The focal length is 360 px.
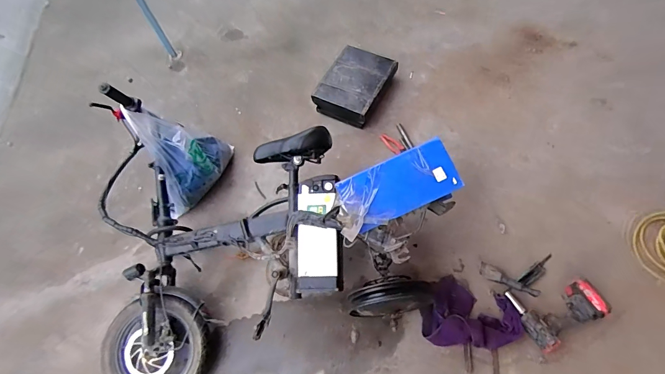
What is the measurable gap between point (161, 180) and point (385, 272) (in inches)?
31.28

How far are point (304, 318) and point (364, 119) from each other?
2.480ft

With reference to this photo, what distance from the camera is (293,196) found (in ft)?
3.767

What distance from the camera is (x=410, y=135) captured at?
1.423 m

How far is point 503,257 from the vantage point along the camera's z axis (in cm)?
119.6

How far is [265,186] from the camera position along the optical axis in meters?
1.471

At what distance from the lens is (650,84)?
131.9 cm

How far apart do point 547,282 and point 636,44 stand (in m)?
1.059

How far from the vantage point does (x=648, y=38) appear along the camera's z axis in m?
1.376

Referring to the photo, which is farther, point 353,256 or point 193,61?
point 193,61

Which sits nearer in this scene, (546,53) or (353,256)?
(353,256)

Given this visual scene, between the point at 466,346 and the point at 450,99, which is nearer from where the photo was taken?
the point at 466,346

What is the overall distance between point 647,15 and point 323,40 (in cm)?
137.5

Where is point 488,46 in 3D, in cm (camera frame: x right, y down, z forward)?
(66.4, -59.4, 147.9)

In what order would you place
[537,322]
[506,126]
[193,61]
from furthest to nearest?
[193,61] → [506,126] → [537,322]

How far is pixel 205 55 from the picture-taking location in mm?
1633

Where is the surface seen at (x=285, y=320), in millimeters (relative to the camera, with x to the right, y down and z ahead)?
(-153, 439, 1192)

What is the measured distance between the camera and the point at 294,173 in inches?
45.89

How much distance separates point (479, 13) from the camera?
5.039ft

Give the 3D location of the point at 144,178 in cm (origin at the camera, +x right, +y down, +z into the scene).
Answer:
(-73.7, -3.4, 145.9)

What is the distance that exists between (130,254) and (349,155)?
874 millimetres

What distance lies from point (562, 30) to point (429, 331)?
1.335 m

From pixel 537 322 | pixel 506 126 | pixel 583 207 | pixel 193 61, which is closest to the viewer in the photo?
pixel 537 322
